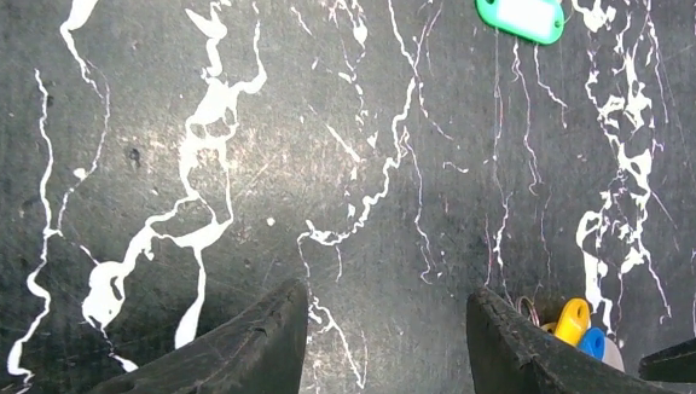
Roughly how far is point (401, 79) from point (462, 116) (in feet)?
0.106

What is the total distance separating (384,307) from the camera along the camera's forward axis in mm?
207

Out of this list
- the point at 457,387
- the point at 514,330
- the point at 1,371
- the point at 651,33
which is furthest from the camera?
the point at 651,33

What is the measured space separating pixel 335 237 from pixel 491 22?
120 millimetres

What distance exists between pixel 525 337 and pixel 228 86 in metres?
0.135

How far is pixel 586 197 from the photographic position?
25.5 centimetres

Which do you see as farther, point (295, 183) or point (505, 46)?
point (505, 46)

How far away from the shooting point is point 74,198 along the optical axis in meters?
0.168

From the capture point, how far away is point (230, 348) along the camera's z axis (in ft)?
0.310

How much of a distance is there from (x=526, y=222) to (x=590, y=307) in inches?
2.41

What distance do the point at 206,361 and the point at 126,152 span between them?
0.106 m

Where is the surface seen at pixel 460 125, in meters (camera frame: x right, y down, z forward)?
(0.049, -0.031, 0.226)

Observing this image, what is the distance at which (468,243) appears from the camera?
8.85 inches

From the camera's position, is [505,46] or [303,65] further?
[505,46]

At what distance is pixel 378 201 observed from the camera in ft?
0.685

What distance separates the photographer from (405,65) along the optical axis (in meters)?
0.216

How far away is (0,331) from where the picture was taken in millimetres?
158

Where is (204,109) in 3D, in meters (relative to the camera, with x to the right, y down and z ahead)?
(-0.048, -0.029, 0.184)

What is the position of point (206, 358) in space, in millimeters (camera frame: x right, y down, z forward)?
(-24, 28, 90)

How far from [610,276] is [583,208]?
4.1cm

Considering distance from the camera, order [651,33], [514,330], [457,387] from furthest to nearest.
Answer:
[651,33]
[457,387]
[514,330]

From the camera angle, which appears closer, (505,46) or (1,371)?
(1,371)

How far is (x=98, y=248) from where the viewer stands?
0.169 meters
